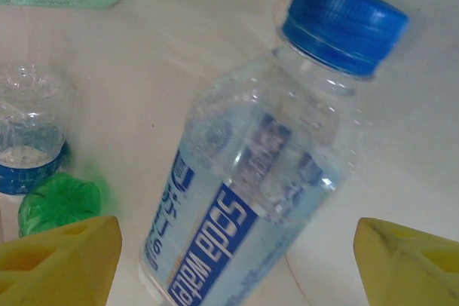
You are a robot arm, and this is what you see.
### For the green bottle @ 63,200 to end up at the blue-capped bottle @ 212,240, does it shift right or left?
right

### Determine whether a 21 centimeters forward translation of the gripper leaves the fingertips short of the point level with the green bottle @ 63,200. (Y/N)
N

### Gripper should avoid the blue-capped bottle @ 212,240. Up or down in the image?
up

